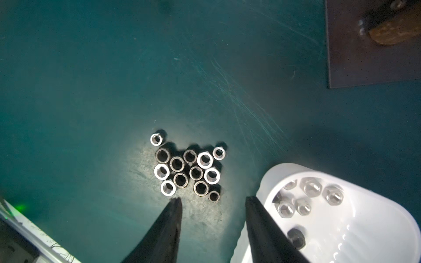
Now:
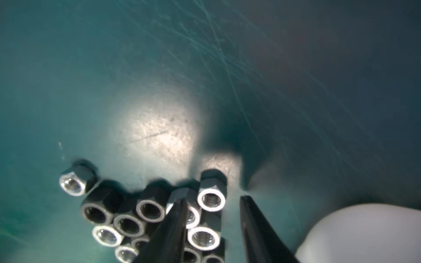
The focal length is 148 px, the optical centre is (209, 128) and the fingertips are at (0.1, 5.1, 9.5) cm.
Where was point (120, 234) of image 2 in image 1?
[169, 170]
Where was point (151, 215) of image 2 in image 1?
[189, 159]
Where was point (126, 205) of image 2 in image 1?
[177, 154]
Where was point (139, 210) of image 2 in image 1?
[185, 154]
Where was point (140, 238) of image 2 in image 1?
[180, 173]
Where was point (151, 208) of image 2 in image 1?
[190, 155]
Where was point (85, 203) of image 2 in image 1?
[160, 149]
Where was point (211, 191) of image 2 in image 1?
[220, 148]
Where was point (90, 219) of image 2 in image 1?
[158, 158]
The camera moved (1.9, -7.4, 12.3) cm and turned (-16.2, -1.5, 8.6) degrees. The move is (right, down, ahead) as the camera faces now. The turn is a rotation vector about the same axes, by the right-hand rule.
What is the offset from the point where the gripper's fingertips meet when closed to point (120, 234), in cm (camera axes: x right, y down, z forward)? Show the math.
Match in image 1: (169, 170)
Lens distortion: small
Corrected for the turn = (169, 170) rotated by (16.2, 1.5, -8.6) degrees = (178, 132)
Parallax in y = 132 − 234 = -102 px
Pixels from centre = 132 − 128 = 4 px
Depth = (focal length × move down − pixels from centre × move ahead) ÷ parallax = (148 × (-7.4) − 4 × 12.3) ÷ (-102) = (-1095.2 − 49.2) ÷ (-102) = -1144.4 ÷ (-102) = 11.2 cm
Right of the camera ≈ -6.7 cm
Down from the camera ≈ 7.5 cm
Offset = (right, down, depth) − fingertips = (-6.7, 7.5, 11.2) − (0.1, 5.1, 9.5) = (-6.8, 2.4, 1.7) cm
Between the fingers? no
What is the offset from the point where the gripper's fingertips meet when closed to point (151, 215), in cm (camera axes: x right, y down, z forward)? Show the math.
Match in image 1: (189, 159)
Lens distortion: small
Corrected for the turn = (189, 159) rotated by (16.2, 1.5, -8.6) degrees = (195, 119)
Parallax in y = 119 − 215 = -96 px
Pixels from centre = 119 − 128 = -9 px
Depth = (focal length × move down − pixels from centre × move ahead) ÷ parallax = (148 × (-7.4) − (-9) × 12.3) ÷ (-96) = (-1095.2 − (-110.7)) ÷ (-96) = -984.5 ÷ (-96) = 10.3 cm
Right of the camera ≈ -4.0 cm
Down from the camera ≈ 5.7 cm
Offset = (right, down, depth) − fingertips = (-4.0, 5.7, 10.3) − (0.1, 5.1, 9.5) = (-4.1, 0.6, 0.8) cm
Between the fingers? maybe
